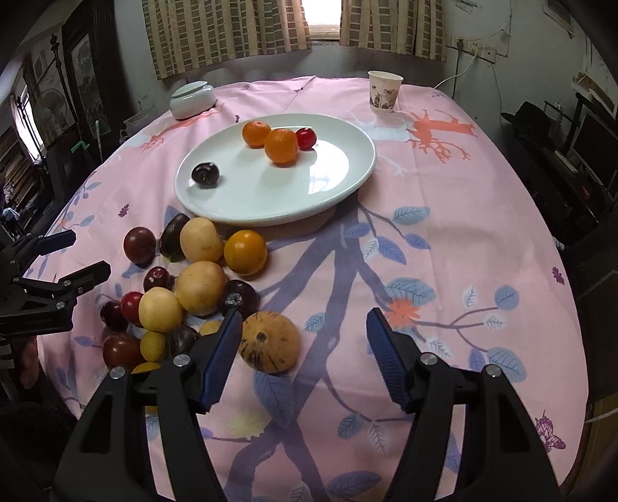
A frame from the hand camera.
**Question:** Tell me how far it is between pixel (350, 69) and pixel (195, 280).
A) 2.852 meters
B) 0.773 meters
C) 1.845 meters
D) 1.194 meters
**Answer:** D

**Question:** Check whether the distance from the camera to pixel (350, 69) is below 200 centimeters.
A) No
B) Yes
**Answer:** B

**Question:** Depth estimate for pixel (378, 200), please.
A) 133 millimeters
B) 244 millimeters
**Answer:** B

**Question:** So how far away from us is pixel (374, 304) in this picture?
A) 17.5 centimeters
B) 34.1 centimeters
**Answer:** A

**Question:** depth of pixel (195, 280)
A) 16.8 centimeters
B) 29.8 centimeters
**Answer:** A

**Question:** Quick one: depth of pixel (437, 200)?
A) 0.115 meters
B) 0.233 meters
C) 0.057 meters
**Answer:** B

